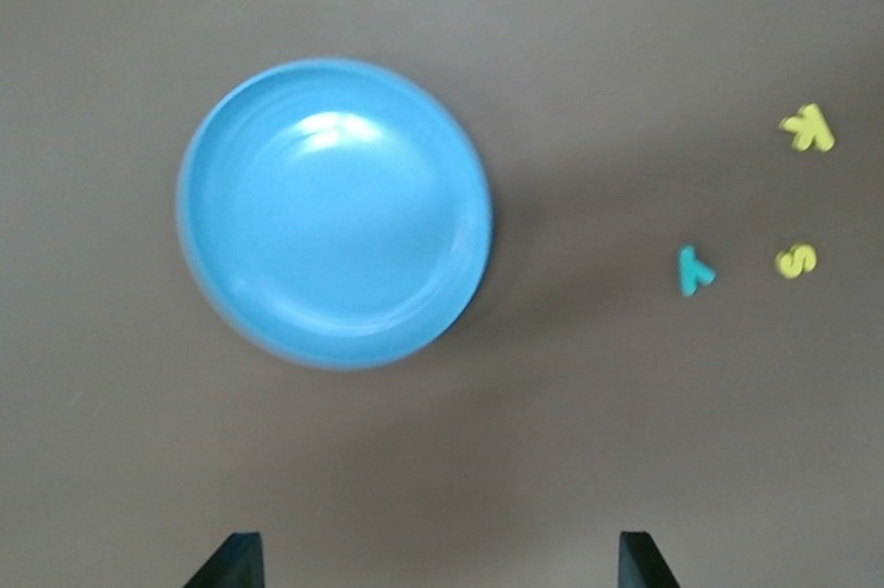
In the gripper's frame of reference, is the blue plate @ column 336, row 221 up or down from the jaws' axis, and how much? Up: 11 cm
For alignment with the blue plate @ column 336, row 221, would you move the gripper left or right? Left
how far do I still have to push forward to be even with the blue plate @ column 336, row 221 25 cm
